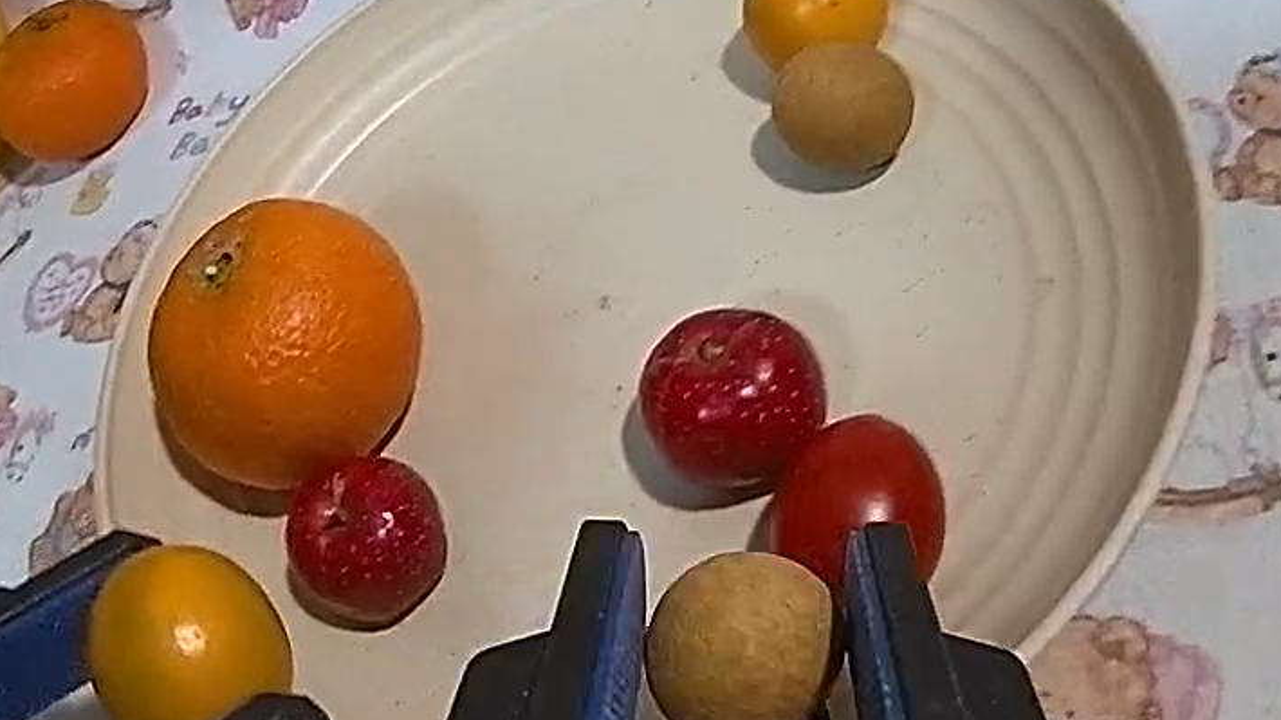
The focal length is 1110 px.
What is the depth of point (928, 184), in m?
0.191
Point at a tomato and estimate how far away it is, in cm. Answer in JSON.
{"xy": [863, 491], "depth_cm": 14.0}
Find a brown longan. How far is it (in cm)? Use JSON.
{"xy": [740, 654], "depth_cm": 11.4}
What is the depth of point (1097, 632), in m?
0.143
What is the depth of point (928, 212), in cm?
18.9
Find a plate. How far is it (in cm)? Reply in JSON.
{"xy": [1124, 208], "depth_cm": 16.9}
